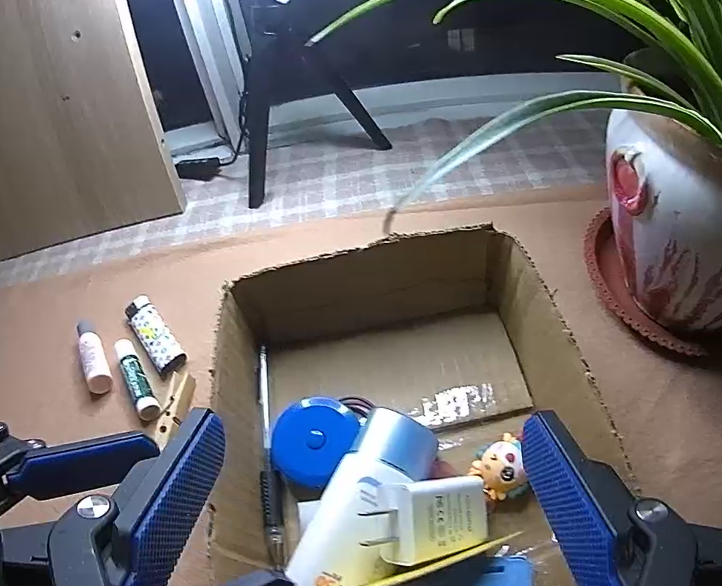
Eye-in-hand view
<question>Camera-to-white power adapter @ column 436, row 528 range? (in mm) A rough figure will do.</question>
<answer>about 167 mm</answer>
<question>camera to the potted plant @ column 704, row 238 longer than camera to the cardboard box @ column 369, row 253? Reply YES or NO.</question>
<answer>NO</answer>
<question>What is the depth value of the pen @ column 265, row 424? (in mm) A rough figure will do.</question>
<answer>about 250 mm</answer>
